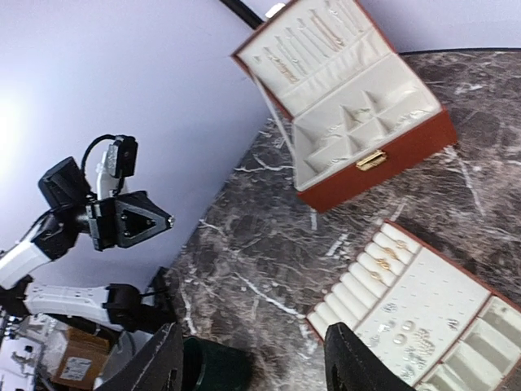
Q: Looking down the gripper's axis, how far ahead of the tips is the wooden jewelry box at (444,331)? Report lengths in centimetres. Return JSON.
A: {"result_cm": 5.4}
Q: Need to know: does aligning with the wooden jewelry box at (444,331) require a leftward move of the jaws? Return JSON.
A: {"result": false}
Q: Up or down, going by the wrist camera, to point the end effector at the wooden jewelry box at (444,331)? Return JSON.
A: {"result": "down"}
